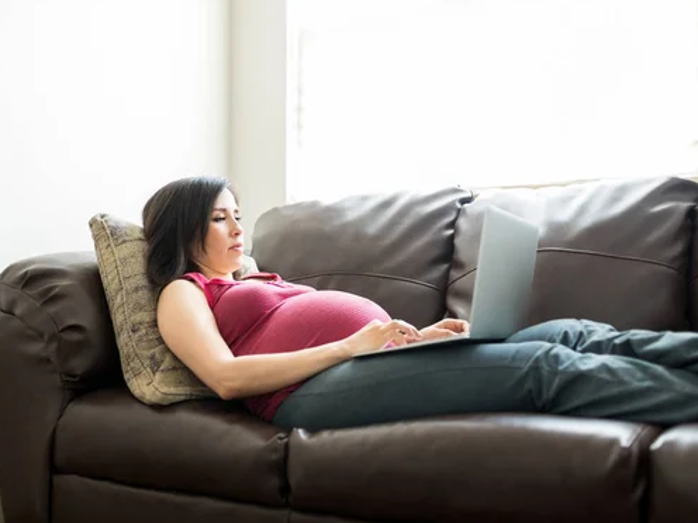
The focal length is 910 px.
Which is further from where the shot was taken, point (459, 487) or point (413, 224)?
point (413, 224)

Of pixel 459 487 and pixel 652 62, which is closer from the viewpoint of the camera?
pixel 459 487

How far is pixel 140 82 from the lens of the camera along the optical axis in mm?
2769

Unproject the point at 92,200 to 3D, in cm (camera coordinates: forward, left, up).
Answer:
(256, 73, 17)

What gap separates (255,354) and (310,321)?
5.4 inches

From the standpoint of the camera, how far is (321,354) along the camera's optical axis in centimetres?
168

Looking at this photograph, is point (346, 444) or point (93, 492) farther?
point (93, 492)

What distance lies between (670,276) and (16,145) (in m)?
1.61

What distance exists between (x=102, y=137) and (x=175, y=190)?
0.67 meters

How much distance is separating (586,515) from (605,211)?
3.07 ft

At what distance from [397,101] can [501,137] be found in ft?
1.28

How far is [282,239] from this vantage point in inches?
94.7

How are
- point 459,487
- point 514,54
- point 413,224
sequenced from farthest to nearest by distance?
point 514,54 → point 413,224 → point 459,487

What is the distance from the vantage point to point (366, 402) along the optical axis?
1548 millimetres

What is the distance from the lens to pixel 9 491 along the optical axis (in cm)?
195

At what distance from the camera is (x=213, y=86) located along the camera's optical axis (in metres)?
3.11

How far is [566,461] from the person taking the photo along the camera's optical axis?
1287 millimetres

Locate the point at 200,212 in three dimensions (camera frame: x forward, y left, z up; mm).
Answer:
(2018, 331, 108)

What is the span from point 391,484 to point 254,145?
74.7 inches

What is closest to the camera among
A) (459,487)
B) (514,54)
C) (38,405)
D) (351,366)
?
(459,487)

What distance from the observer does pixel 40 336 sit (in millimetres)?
1924

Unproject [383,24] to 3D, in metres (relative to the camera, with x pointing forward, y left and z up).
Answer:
(2.98, -0.11, 0.78)

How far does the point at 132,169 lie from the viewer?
8.94ft
